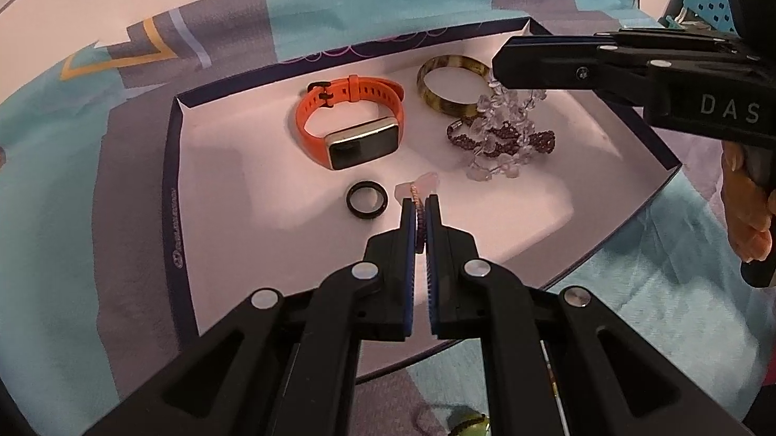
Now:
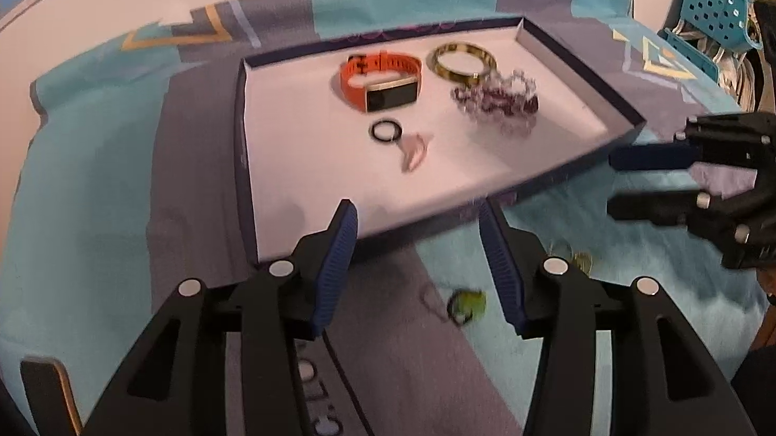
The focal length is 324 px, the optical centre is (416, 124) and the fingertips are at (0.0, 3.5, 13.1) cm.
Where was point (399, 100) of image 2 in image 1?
[375, 152]
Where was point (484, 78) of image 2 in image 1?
[485, 107]
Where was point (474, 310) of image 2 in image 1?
out of view
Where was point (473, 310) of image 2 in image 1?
out of view
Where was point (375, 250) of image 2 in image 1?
[360, 378]
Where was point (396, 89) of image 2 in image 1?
[370, 138]
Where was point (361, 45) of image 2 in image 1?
[325, 67]
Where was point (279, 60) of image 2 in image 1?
[222, 95]
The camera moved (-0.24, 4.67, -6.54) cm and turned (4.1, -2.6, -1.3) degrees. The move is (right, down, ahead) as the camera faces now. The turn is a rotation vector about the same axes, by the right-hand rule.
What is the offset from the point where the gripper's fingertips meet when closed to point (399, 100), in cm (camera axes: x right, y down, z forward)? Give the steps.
Match in image 1: (375, 152)
Lens distortion: small
Without the rotation = (375, 152) rotated by (-4.1, 2.6, 1.3) degrees = (389, 175)
Parallax in y = 175 − 100 = 75 px
Pixels from centre = 175 − 124 = 51 px
Depth = (focal length × move down − pixels from centre × move ahead) / parallax = (324 × 4.67 − 51 × (-6.54)) / 75 = (1513.08 − (-333.54)) / 75 = 1846.62 / 75 = 24.6 cm
Right of the camera = (x − centre x) × depth / focal length = (399 − 416) × 24.6 / 324 = -1.3 cm
Down from the camera = (y − centre y) × depth / focal length = (100 − 124) × 24.6 / 324 = -1.8 cm
Offset = (right, down, depth) − fingertips = (-1.3, -1.8, 24.6) − (0.0, 3.5, 13.1) = (-1.3, -5.3, 11.5) cm
Would the fingertips close on that exact spot? no
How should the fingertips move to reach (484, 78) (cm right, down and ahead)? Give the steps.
Match in image 1: (485, 107)
Lens distortion: small
Without the rotation = (485, 107) rotated by (-4.1, 2.6, 1.3) degrees = (501, 132)
Parallax in y = 132 − 78 = 54 px
Pixels from centre = 132 − 124 = 8 px
Depth = (focal length × move down − pixels from centre × move ahead) / parallax = (324 × 4.67 − 8 × (-6.54)) / 54 = (1513.08 − (-52.32)) / 54 = 1565.4 / 54 = 29.0 cm
Right of the camera ≈ 6.2 cm
Down from the camera ≈ -4.2 cm
Offset = (right, down, depth) − fingertips = (6.2, -4.2, 29.0) − (0.0, 3.5, 13.1) = (6.2, -7.7, 15.9) cm
Would the fingertips close on that exact spot? no
